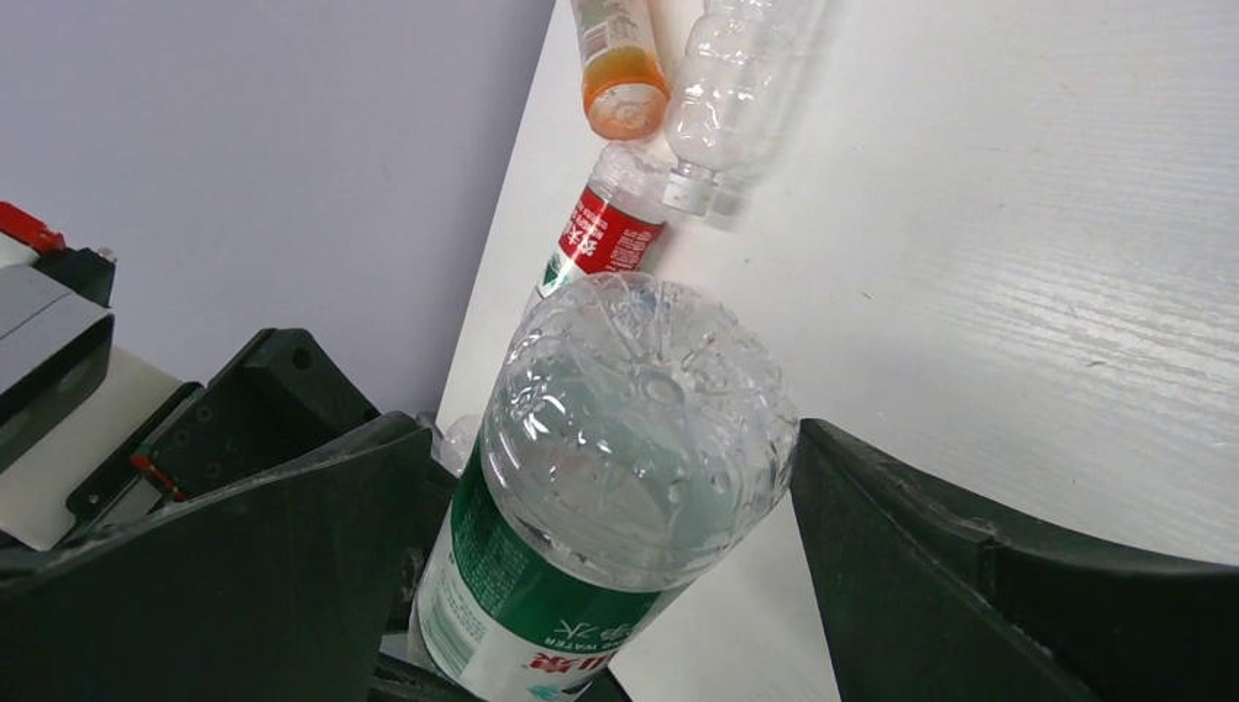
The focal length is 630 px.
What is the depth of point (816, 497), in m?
0.129
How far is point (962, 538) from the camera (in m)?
0.077
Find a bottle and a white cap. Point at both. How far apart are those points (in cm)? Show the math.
Bottle: at (626, 476), depth ≈ 12.1 cm
White cap: at (690, 193), depth ≈ 40.1 cm
Difference across the image ≈ 13.1 cm
Depth difference = 40.1 − 12.1 = 28.0 cm
Distance = √(difference across the image² + depth difference²) = √(13.1² + 28.0²) = 30.9 cm
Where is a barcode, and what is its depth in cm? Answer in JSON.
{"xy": [595, 35], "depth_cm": 48.3}
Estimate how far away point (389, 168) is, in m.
0.693
